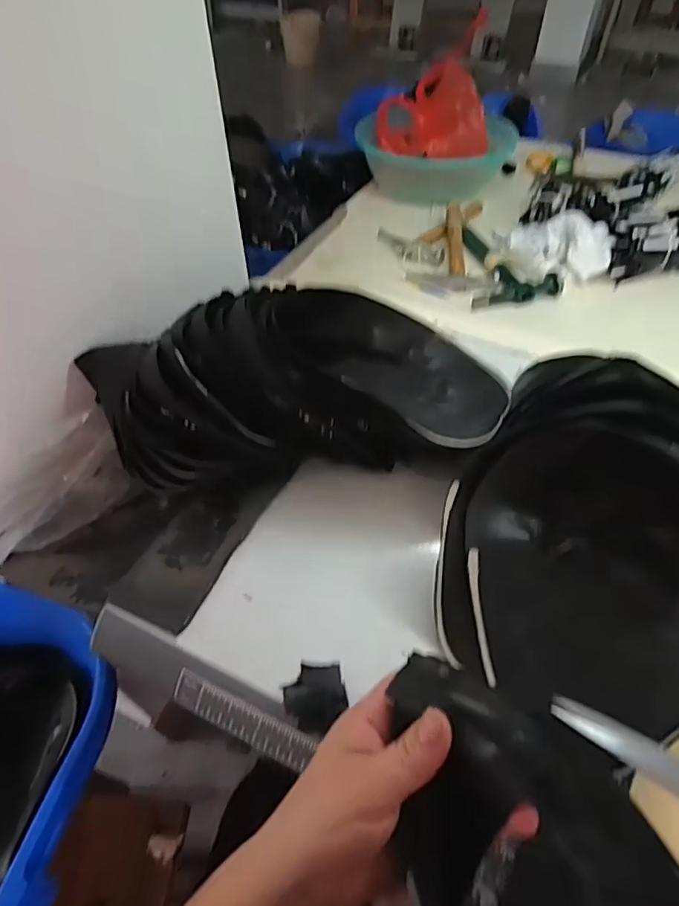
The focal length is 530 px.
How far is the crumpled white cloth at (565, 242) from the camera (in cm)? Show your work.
Opposite edges: (505, 245), (612, 245)
True size ≈ 17.4 cm
Apparent size = 612 − 505 = 107 px
Distance from the camera = focal length × true size / apparent size = 530 × 17.4 / 107 = 86.2 cm
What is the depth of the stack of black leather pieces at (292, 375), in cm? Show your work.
Opposite edges: (102, 410), (495, 375)
True size ≈ 38.8 cm
Apparent size = √((495 − 102)² + (410 − 375)²) = 395 px
Distance from the camera = focal length × true size / apparent size = 530 × 38.8 / 395 = 52.1 cm
